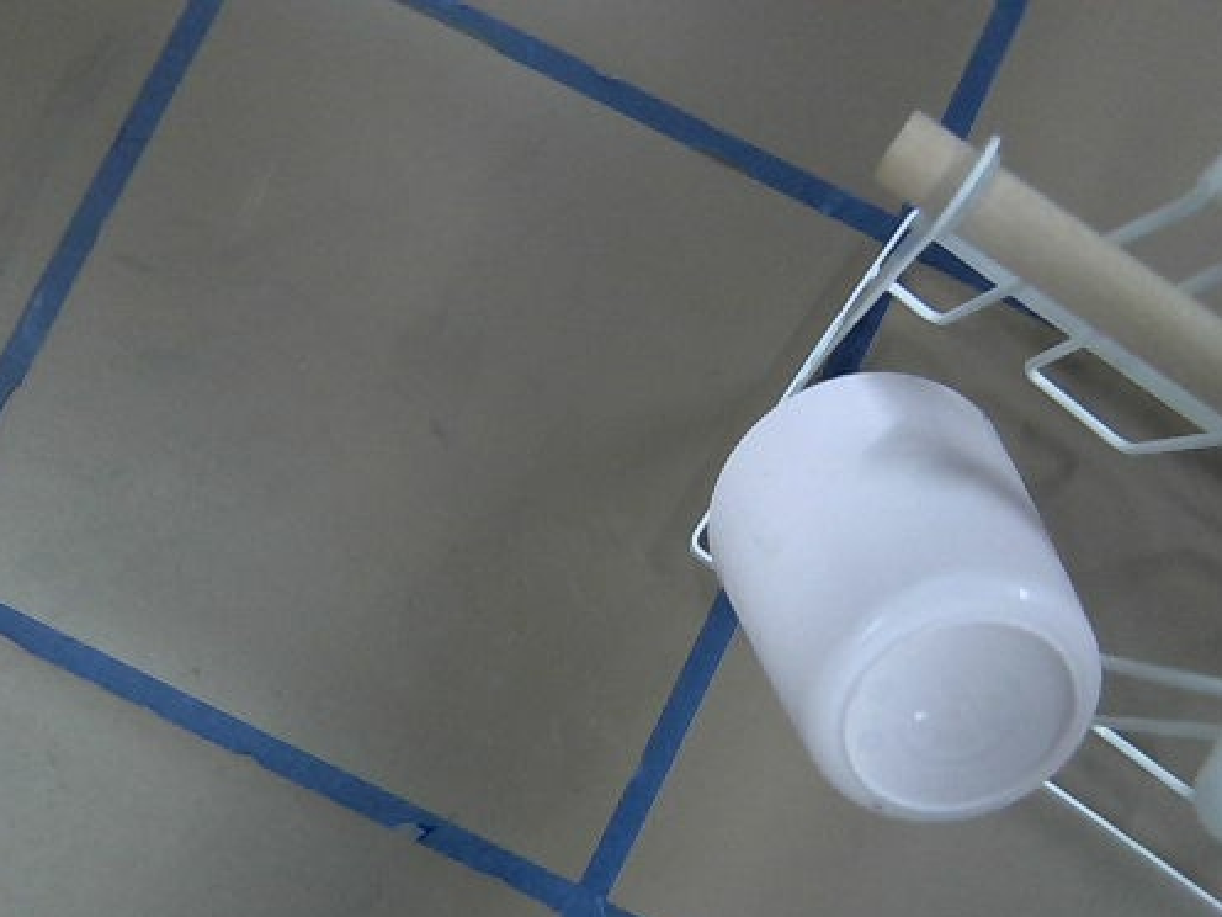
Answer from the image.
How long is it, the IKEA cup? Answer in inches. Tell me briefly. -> About 3.9 inches, I think.
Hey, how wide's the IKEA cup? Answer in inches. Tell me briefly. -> It's about 2.4 inches across.
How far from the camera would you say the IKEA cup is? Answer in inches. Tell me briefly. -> 8.3 inches.
